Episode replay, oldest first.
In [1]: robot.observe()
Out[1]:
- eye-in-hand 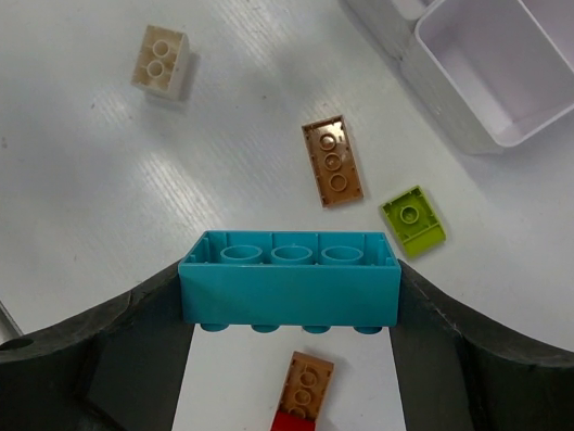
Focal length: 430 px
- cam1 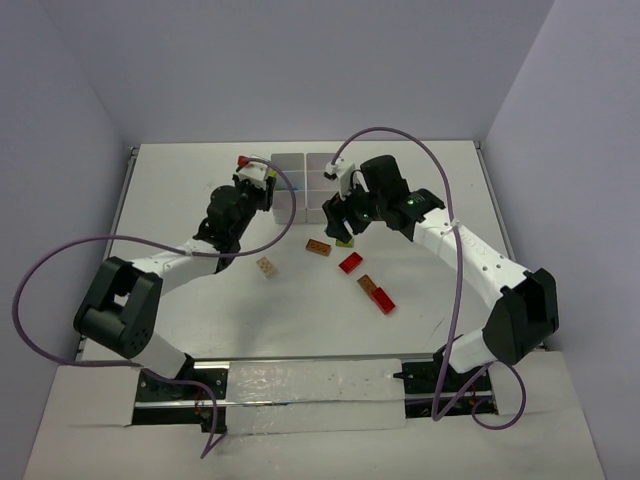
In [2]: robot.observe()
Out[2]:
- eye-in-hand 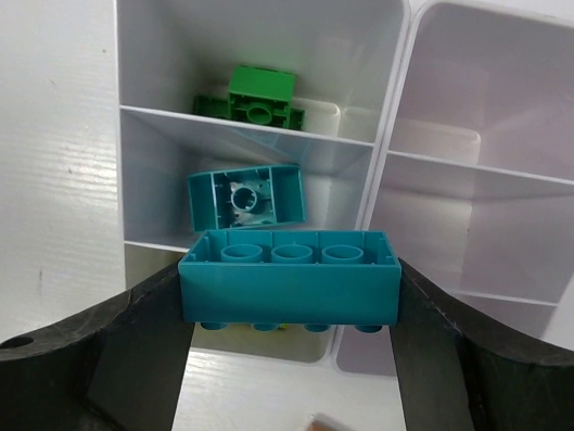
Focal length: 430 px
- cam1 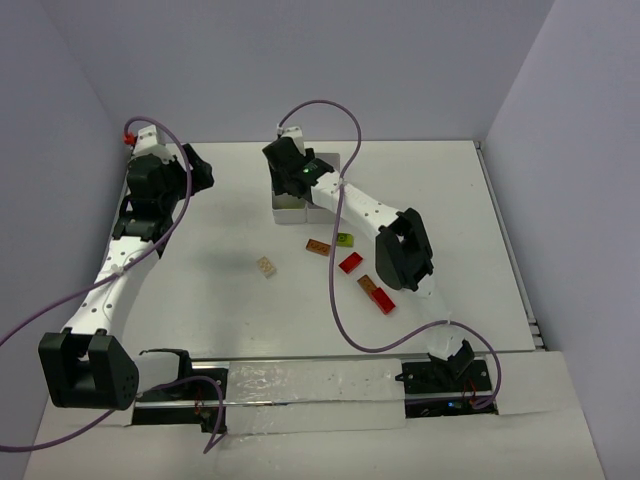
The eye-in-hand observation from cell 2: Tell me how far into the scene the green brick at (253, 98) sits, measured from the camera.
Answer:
8.5 in
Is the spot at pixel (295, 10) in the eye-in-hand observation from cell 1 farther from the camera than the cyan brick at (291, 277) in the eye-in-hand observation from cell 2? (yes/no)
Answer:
yes
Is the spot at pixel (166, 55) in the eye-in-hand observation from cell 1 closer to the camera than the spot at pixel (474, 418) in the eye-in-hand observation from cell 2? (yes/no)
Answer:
no
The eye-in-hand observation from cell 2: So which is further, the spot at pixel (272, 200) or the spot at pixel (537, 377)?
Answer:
the spot at pixel (272, 200)
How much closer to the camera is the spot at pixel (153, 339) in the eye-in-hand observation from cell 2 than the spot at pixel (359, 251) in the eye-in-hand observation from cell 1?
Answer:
1.3 in
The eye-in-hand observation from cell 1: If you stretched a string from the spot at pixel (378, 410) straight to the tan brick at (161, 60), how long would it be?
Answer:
12.5 in
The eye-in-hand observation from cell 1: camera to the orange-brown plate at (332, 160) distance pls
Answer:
12.7 in
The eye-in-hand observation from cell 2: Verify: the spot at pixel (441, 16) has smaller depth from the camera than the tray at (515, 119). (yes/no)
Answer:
yes
